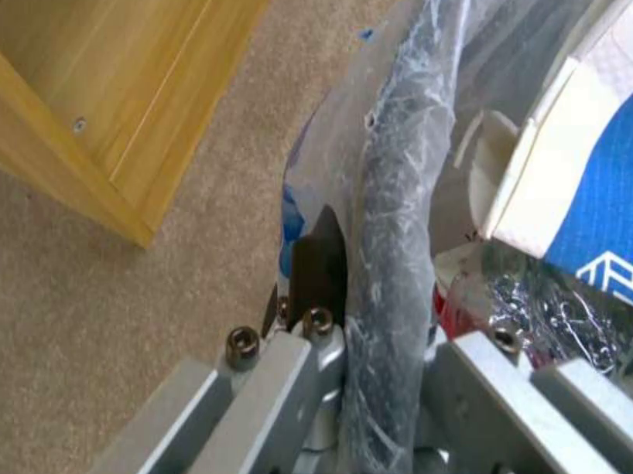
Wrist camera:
Input: Relative to the spot at pixel (317,313), how far back does the spot at pixel (253,261) sit? Roughly is fine. Spell it out.
Output: Thirty centimetres.
Input: Relative to the spot at pixel (60,74), how far back does the spot at pixel (261,0) sit? Roughly is fine. Spell it out.
Output: Eleven centimetres.
Input: Relative to the spot at pixel (536,452), how far back does the spot at pixel (176,155) sit? Roughly is fine. Spell it out.
Output: Thirty-seven centimetres.
Input: Give the depth of the spot at pixel (439,89) relative to the camera. Roughly is fine. Spell it out.
Output: Nine centimetres.
Input: Estimate the real-world distance between the spot at pixel (60,74) and the spot at pixel (317,313). Roughly is fine. Spell it out.
Output: Forty-five centimetres.
Input: What's the as-the-crow-flies distance from the spot at pixel (253,261) to the spot at pixel (439,89)? Roughly is fine. Spell it out.
Output: Thirty-three centimetres.
Input: Estimate, in the real 3D scene, the distance from the spot at pixel (261,0) to the spot at pixel (176,155). Roughly is fine. Spell it out.
Output: Twenty-one centimetres.
